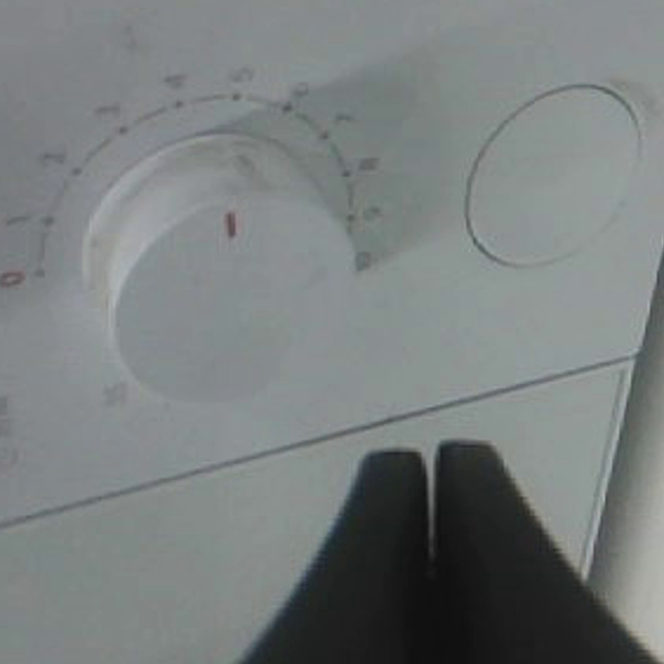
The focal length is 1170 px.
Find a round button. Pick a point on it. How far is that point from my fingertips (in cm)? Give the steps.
Where the fingertips would meet: pixel (406, 535), depth ≈ 12.0 cm
Round button: pixel (549, 173), depth ≈ 20.0 cm
Ahead = object depth - fingertip depth = 20.0 - 12.0 = 8.0 cm
Right of the fingertips ≈ 2.5 cm
Down from the fingertips ≈ -4.1 cm
Straight-line distance = √(ahead² + right² + down²) = √(8.0² + 2.5² + (-4.1)²) = 9.3 cm
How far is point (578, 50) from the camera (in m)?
0.192
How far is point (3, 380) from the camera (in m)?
0.172
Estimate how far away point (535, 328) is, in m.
0.216
